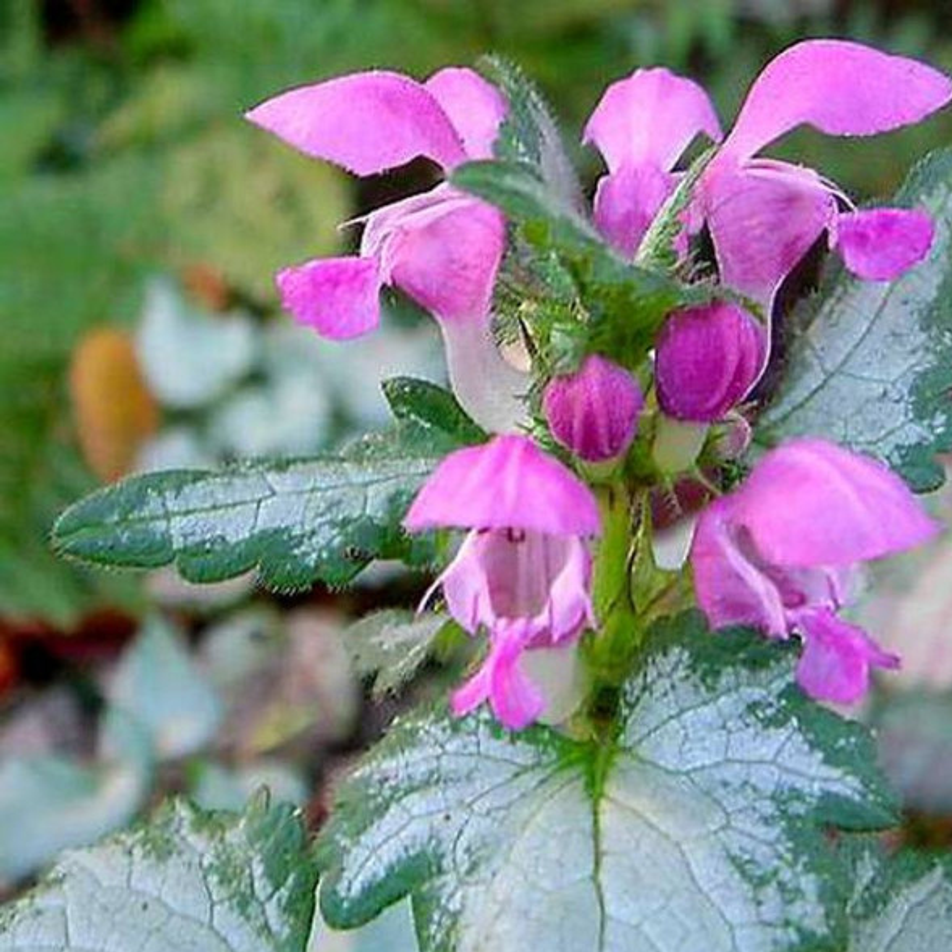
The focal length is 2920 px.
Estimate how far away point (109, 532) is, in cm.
18.5
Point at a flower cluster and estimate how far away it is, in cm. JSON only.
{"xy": [637, 395], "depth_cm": 17.8}
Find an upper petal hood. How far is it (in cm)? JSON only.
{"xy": [836, 94], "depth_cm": 18.3}
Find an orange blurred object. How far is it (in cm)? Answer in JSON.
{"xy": [110, 401], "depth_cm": 38.3}
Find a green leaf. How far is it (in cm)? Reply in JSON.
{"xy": [618, 862], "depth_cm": 17.7}
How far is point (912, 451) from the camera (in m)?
0.194
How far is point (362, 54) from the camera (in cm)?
42.0
